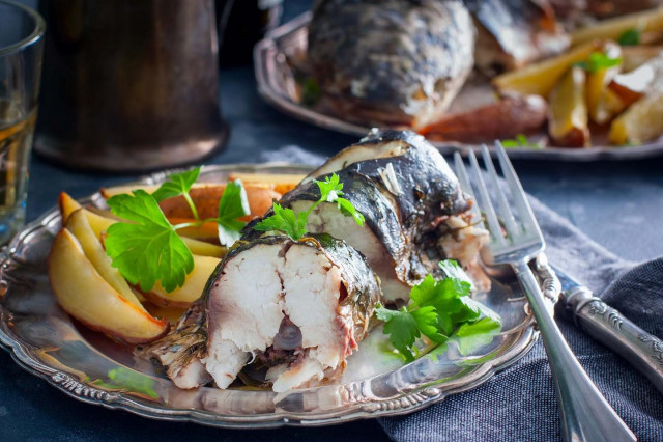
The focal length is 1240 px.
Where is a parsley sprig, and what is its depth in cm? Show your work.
Pixel: (161, 238)
Endpoints: (111, 257), (244, 192)
Size in the image = sqrt((244 - 111)**2 + (257 - 192)**2) = 148 px
Real size ~ 6.6 cm
Distance from the camera = focal length * real size / size in the image = 1240 * 6.6 / 148 = 55.3 cm
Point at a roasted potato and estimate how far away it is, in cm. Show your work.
Pixel: (96, 296)
Endpoints: (50, 254), (148, 341)
Size in the image = sqrt((148 - 50)**2 + (341 - 254)**2) = 131 px
Real size ~ 5.6 cm
Distance from the camera = focal length * real size / size in the image = 1240 * 5.6 / 131 = 53.0 cm
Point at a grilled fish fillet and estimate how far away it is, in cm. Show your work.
Pixel: (325, 270)
Endpoints: (176, 382), (450, 173)
Size in the image = sqrt((450 - 176)**2 + (382 - 173)**2) = 345 px
Real size ~ 13.7 cm
Distance from the camera = focal length * real size / size in the image = 1240 * 13.7 / 345 = 49.2 cm
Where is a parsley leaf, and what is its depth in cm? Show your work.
Pixel: (440, 314)
Endpoints: (384, 324), (494, 312)
Size in the image = sqrt((494 - 384)**2 + (324 - 312)**2) = 111 px
Real size ~ 4.7 cm
Distance from the camera = focal length * real size / size in the image = 1240 * 4.7 / 111 = 52.5 cm
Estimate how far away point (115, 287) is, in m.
0.546
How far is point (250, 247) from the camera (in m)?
0.487
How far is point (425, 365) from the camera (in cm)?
50.6
